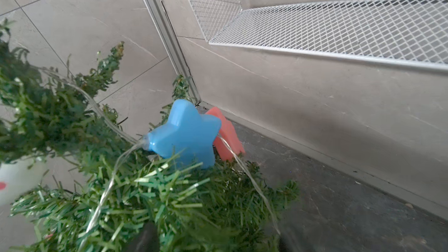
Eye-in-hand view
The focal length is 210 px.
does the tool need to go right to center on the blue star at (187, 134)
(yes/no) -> no
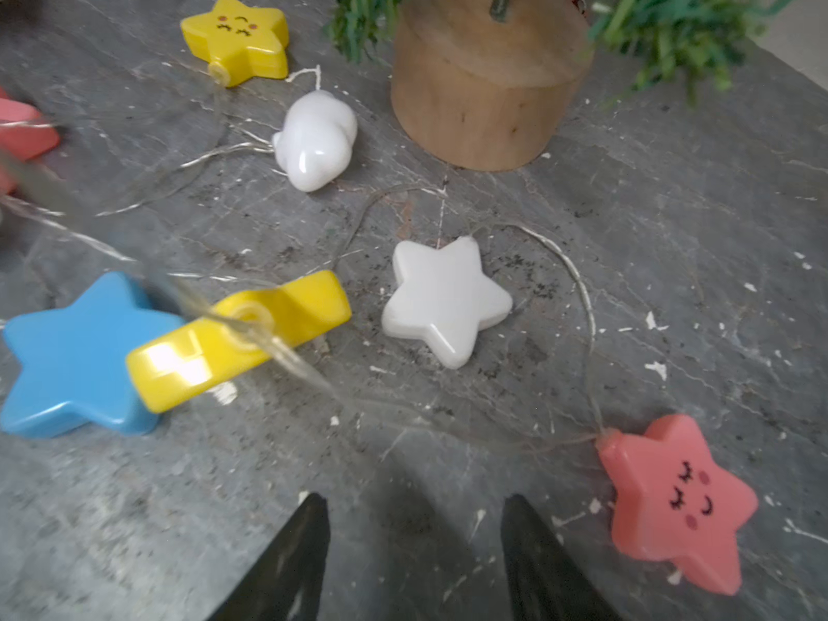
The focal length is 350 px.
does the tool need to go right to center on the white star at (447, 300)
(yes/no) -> yes
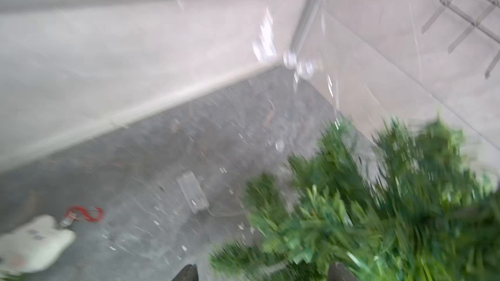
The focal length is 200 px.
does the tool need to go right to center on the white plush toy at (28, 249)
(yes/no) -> no
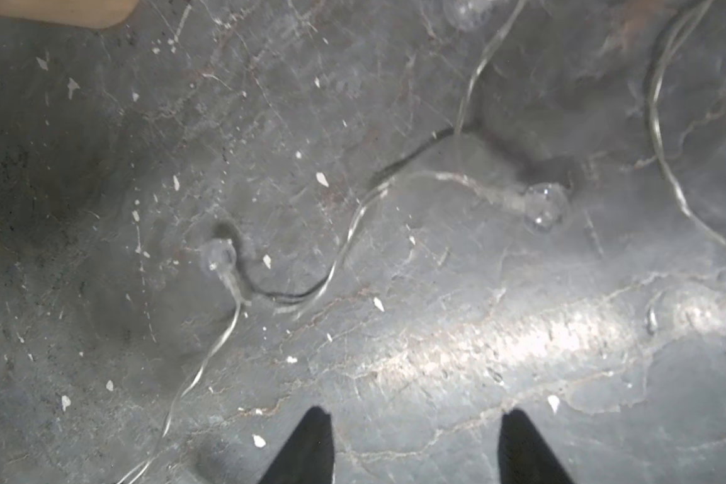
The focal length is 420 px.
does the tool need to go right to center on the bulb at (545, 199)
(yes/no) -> yes
